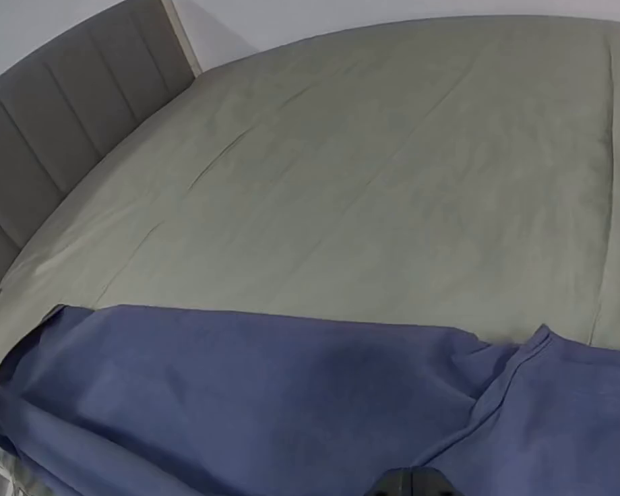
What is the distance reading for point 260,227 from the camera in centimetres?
37.7

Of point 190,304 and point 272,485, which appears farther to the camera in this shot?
point 190,304

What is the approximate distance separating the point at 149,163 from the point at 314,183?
1.372 feet

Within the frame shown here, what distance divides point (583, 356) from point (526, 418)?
0.174 feet

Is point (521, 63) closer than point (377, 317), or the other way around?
point (377, 317)

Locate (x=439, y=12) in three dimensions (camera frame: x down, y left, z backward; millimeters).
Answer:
(-647, -297, -879)

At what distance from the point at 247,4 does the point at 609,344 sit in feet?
4.096

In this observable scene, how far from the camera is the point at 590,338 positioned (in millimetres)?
179

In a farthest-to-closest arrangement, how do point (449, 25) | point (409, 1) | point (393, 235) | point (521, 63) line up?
point (409, 1) → point (449, 25) → point (521, 63) → point (393, 235)

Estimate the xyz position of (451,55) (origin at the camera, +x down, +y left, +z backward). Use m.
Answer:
(-0.346, -0.224, -0.593)

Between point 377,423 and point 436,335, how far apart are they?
0.205ft

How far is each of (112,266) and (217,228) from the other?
0.160 meters

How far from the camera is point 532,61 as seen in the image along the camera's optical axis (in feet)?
1.647

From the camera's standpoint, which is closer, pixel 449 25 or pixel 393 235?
pixel 393 235

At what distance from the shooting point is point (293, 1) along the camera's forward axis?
3.279ft

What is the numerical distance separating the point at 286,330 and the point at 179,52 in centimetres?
120.8

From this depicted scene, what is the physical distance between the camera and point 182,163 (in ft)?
1.949

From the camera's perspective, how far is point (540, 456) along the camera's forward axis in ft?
0.443

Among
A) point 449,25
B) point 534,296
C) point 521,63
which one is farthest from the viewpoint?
point 449,25

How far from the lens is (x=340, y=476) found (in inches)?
6.75

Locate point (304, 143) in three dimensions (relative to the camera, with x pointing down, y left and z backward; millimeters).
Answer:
(-132, 10, -480)

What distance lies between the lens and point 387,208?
1.082 feet

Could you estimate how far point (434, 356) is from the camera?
19.6 centimetres
